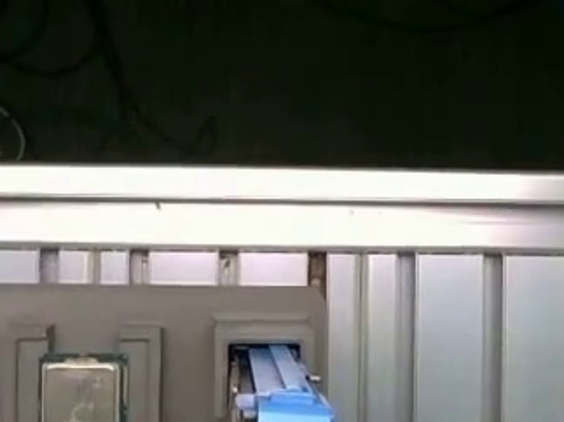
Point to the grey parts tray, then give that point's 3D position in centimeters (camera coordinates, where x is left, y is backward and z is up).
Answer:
[178, 321], at (4.5, -30.0, -4.8)

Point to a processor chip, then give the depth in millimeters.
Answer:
(79, 400), 284 millimeters

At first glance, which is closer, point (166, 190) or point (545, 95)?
point (166, 190)

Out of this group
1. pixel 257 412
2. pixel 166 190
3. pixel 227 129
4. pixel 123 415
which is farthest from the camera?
pixel 227 129

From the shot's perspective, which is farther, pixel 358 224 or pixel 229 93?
pixel 229 93

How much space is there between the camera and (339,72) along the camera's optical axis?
115.5cm

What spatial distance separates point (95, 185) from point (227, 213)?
0.06m

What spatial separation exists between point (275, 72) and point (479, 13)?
14.13 inches

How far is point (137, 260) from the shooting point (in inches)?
12.12

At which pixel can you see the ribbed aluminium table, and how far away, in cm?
(547, 393), 31.5 cm

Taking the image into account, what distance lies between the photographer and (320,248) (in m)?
0.31

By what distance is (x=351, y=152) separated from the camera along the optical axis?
1.15 meters

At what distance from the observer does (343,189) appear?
313mm

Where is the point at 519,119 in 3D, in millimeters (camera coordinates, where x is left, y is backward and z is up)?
(-397, -1168, 153)

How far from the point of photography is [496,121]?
3.825 feet

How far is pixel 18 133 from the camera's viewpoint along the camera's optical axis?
3.701 ft

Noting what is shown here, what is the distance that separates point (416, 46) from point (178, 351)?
38.07 inches

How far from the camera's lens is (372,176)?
12.38 inches

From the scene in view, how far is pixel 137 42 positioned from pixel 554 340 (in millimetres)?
964

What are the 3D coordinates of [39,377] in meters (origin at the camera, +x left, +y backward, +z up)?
(0.102, -0.286, -0.070)
